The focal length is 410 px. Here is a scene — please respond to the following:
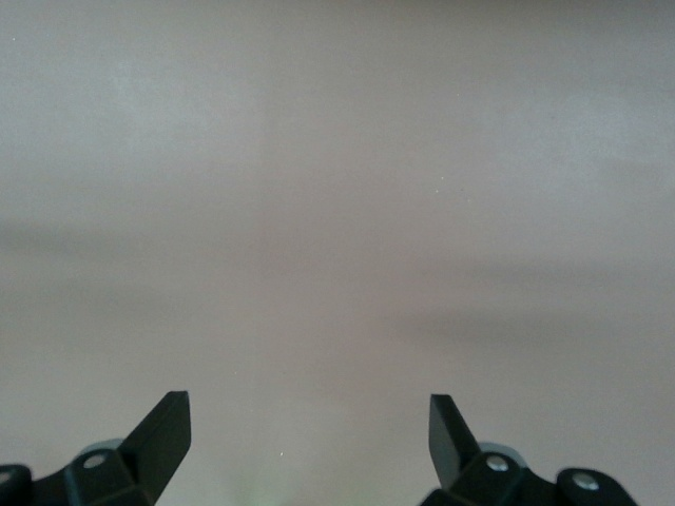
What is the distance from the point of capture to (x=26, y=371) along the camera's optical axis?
2.046 ft

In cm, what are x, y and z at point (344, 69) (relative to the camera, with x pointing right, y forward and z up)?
(0.5, 52.9, 24.2)

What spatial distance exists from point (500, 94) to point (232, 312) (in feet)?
1.566

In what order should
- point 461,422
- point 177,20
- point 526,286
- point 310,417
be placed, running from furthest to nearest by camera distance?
point 310,417 > point 526,286 > point 177,20 > point 461,422

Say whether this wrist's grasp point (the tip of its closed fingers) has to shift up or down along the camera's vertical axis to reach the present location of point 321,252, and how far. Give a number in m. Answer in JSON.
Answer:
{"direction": "up", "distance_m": 0.063}

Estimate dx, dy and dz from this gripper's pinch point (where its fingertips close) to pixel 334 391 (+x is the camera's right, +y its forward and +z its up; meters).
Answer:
(0.003, 0.459, -0.150)

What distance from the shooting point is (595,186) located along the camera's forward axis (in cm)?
55.4

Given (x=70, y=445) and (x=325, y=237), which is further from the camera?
(x=70, y=445)

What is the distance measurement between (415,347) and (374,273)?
12.8 centimetres

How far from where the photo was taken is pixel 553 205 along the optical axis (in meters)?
0.560

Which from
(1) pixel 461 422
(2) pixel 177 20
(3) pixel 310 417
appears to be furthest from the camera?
(3) pixel 310 417

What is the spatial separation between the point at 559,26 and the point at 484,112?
0.446 ft

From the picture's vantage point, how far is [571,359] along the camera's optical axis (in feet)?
1.984

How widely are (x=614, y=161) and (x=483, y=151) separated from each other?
179 millimetres

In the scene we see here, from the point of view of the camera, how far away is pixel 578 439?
24.83 inches

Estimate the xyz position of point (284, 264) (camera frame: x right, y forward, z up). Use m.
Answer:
(-0.080, 0.584, -0.013)

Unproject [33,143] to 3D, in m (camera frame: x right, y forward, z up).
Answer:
(-0.420, 0.553, 0.152)

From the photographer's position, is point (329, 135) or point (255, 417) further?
point (255, 417)

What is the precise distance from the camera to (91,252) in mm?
584

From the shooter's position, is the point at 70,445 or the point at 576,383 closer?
the point at 576,383

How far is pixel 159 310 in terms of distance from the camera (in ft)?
1.971

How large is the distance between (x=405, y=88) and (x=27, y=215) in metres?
0.555

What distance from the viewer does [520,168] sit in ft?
1.808

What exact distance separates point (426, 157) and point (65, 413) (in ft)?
2.219

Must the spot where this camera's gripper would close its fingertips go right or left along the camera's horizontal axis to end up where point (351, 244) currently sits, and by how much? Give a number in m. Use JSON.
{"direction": "right", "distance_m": 0.027}

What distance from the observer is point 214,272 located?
58.8 cm

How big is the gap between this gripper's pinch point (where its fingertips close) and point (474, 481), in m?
0.078
